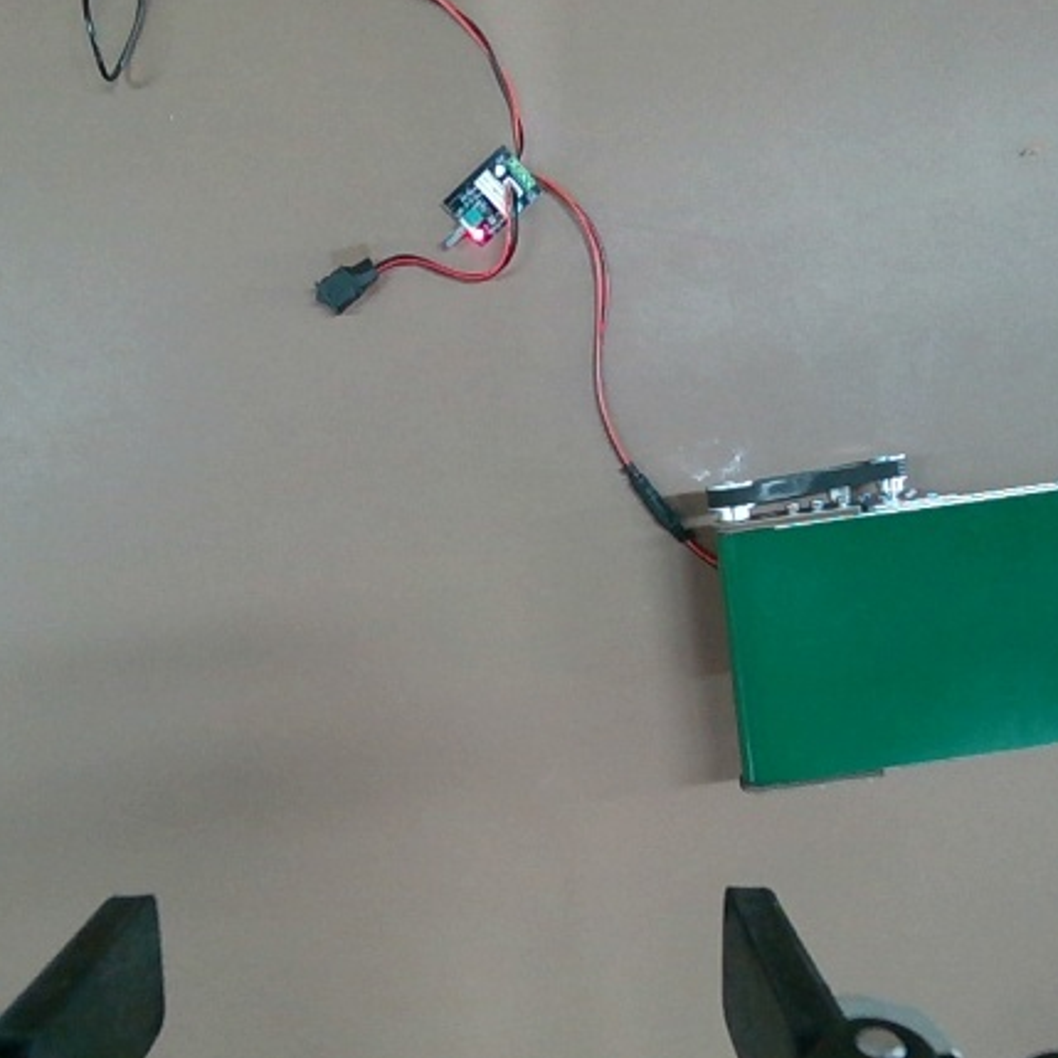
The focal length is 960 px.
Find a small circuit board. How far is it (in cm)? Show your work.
Location: (504, 186)
Opposite edges: (449, 235), (524, 168)
Size in the image = √((524 − 449)² + (235 − 168)²) = 101 px
True size ≈ 5.9 cm
Distance from the camera = focal length × true size ÷ size in the image = 960 × 5.9 ÷ 101 = 56.1 cm
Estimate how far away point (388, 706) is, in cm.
61.9
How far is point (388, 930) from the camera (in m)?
0.640
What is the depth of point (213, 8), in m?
0.560
